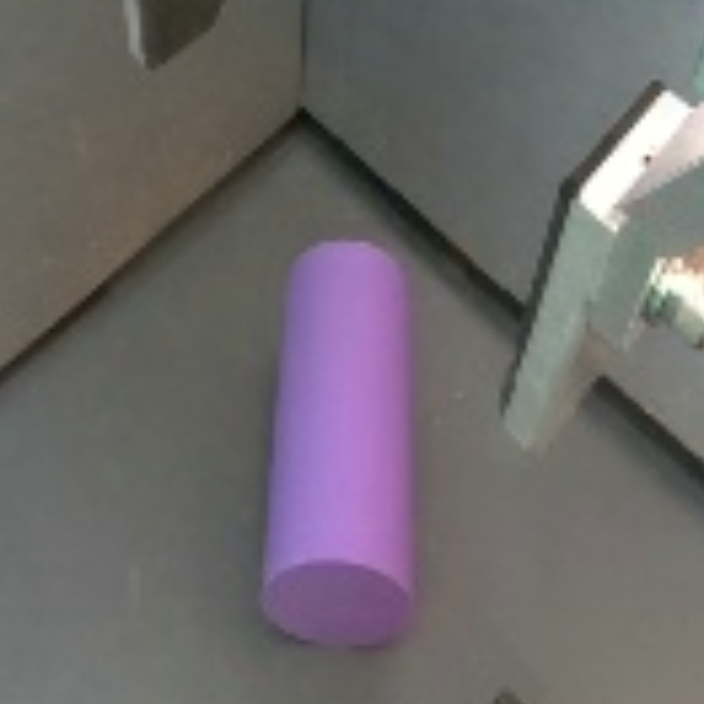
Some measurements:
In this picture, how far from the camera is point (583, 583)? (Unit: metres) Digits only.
0.314

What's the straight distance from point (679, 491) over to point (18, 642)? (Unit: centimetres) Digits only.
25.0

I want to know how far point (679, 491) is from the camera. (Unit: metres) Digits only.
0.335

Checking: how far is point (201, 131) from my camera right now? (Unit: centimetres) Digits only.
37.8

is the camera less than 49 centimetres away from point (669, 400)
yes

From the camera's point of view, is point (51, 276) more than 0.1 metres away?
yes

